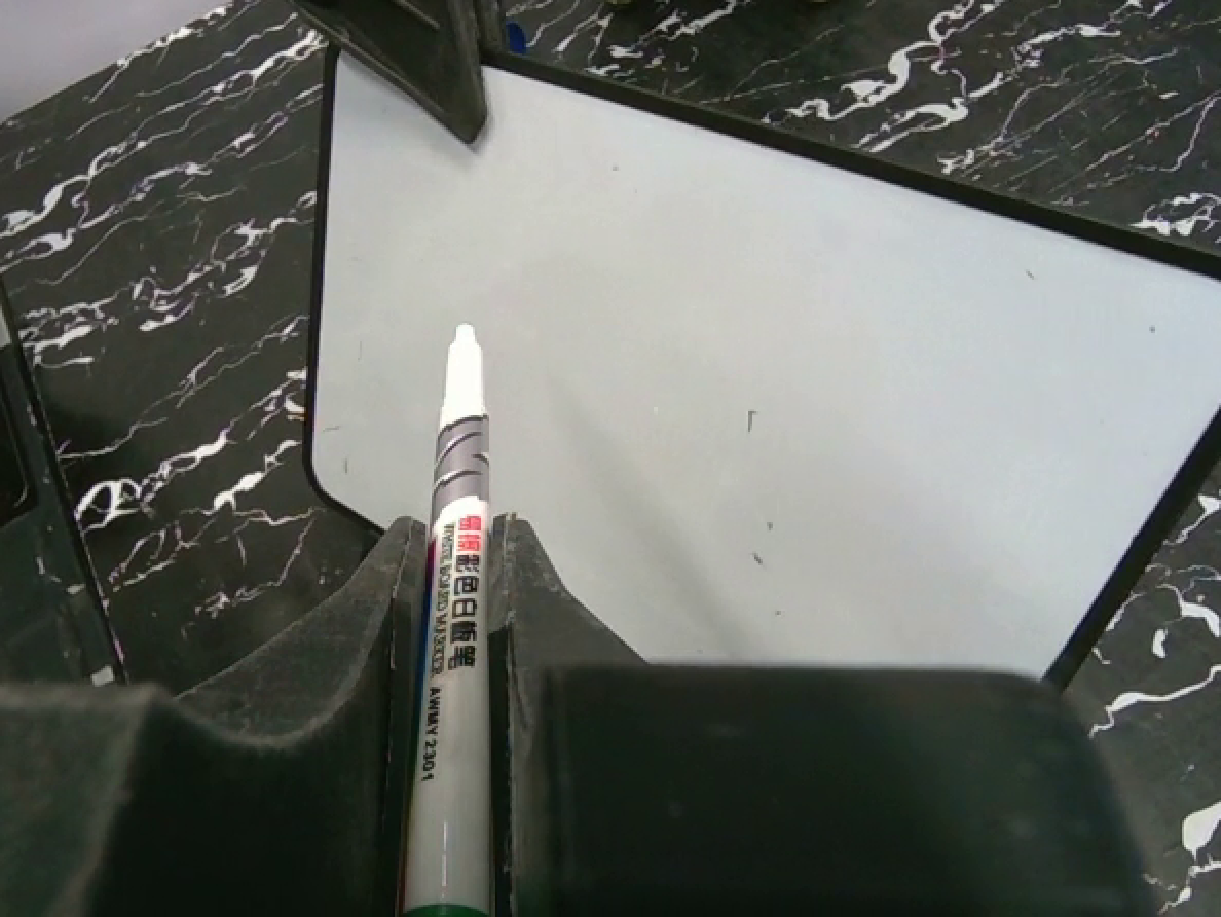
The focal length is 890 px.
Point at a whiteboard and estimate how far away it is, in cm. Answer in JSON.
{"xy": [860, 393], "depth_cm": 24.7}
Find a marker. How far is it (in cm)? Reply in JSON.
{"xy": [449, 860], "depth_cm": 9.1}
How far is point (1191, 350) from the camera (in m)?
0.198
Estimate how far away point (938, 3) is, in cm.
53.7
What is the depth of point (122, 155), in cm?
61.7
